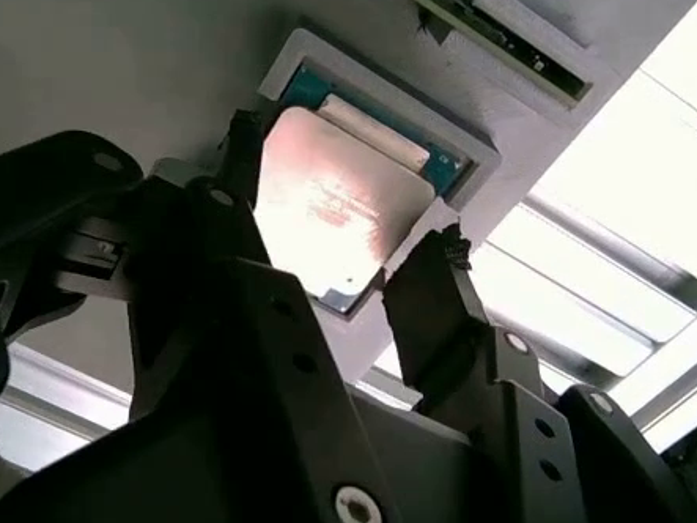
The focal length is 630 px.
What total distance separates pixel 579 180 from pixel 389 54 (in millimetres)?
65

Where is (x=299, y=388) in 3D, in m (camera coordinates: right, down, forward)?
(-0.006, 0.015, 0.074)

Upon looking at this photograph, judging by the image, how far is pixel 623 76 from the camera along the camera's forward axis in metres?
0.153

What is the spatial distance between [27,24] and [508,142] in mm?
122

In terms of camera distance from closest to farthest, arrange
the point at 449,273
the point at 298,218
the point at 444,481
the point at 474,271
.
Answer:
1. the point at 444,481
2. the point at 449,273
3. the point at 298,218
4. the point at 474,271

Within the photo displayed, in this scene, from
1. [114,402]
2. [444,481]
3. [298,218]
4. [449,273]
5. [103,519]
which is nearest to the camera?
[103,519]

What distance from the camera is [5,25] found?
0.142 metres

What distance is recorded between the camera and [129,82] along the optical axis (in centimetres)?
15.1

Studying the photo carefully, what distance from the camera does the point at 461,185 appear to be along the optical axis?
15.5 centimetres

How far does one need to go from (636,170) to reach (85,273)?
0.143 metres

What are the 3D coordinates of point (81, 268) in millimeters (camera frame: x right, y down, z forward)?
(-47, 1, 105)

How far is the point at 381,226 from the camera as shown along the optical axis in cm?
15.8

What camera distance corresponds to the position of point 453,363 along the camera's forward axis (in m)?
0.124

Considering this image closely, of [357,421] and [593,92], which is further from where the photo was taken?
[593,92]

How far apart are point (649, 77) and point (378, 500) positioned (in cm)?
13.8

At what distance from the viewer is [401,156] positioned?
0.150 meters

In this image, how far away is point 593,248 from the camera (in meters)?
0.188

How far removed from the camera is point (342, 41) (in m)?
0.147

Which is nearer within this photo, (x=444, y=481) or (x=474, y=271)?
(x=444, y=481)

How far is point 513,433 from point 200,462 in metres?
0.046

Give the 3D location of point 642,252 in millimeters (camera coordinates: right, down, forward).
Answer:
(85, -3, 190)

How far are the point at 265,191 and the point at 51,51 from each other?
0.207ft

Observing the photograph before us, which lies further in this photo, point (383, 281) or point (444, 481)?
point (383, 281)
